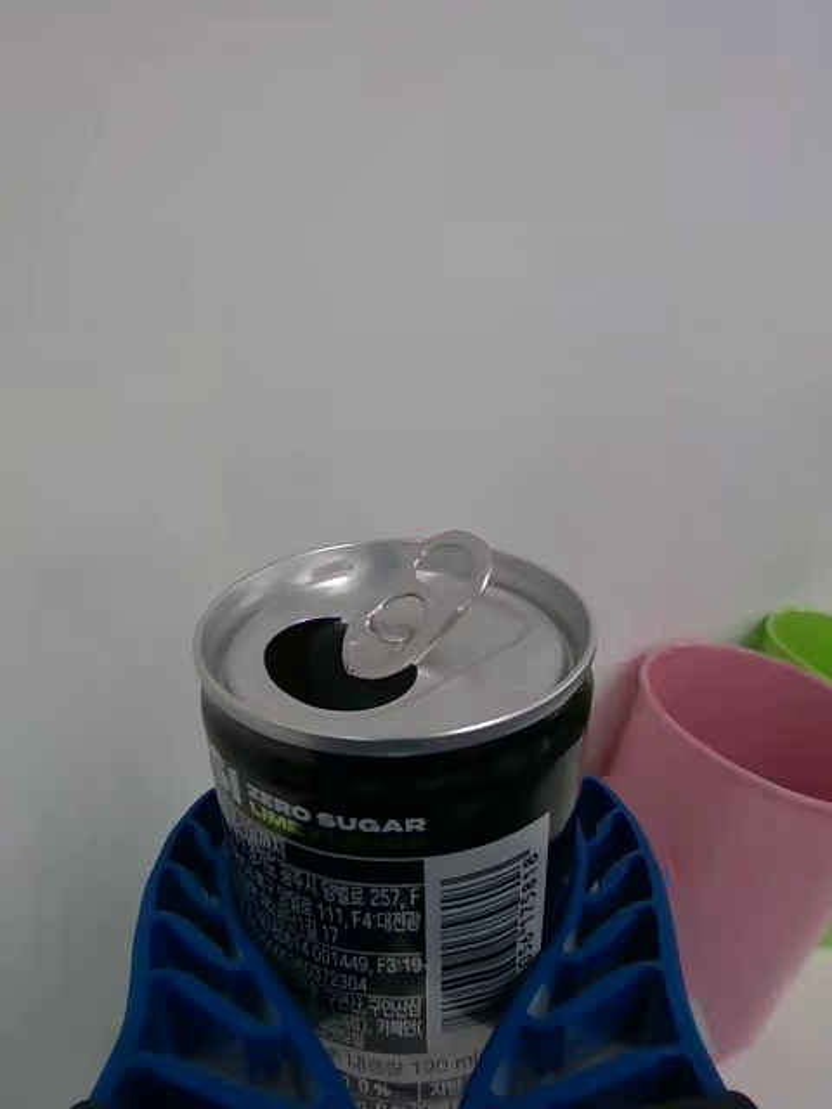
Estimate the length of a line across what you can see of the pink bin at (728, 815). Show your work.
Physical span ≈ 25.7 cm
Opposite edges: (708, 645), (708, 1042)
Span in the image = 1042 - 645 = 397 px
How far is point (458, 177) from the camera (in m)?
0.256
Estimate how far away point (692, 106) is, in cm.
30.9
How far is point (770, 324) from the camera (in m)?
0.406
